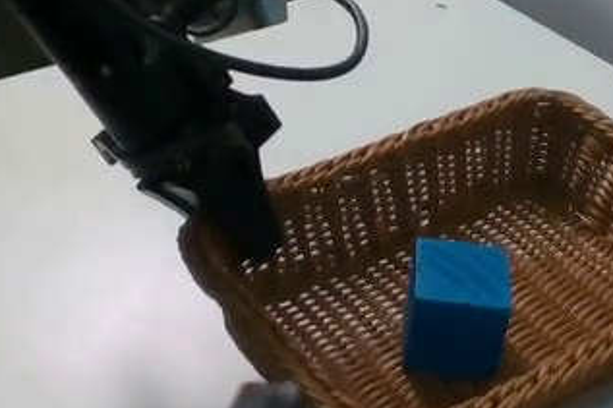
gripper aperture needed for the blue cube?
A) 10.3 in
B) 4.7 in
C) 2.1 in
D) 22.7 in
C)
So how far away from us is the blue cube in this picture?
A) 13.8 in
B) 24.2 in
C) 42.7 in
B)
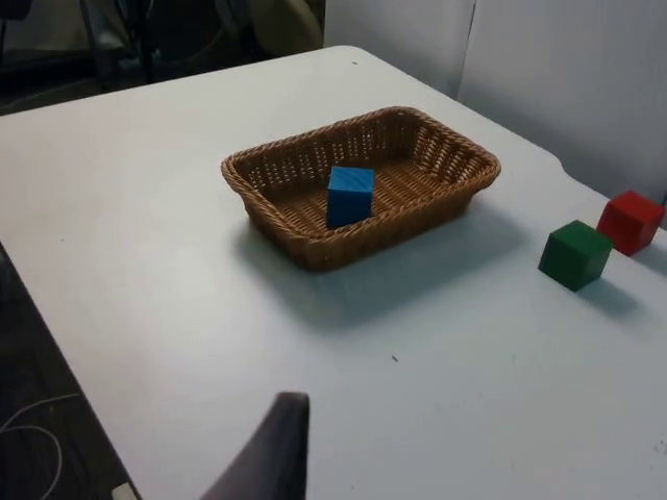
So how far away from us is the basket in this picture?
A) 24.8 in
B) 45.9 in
A)
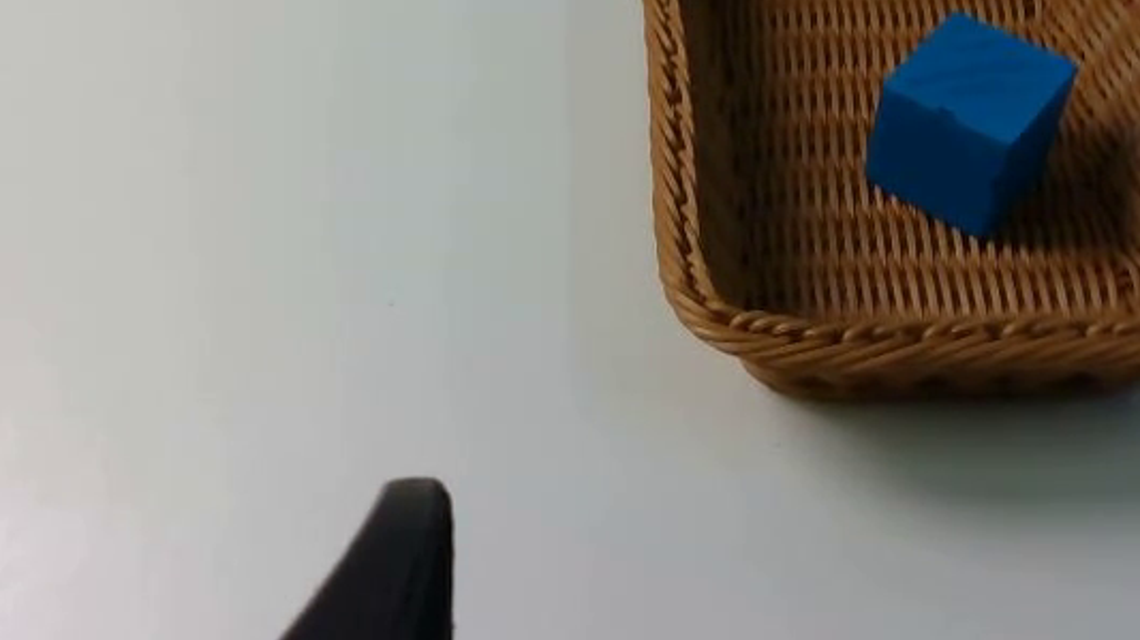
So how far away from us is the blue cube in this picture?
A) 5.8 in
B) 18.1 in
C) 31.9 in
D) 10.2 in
B)
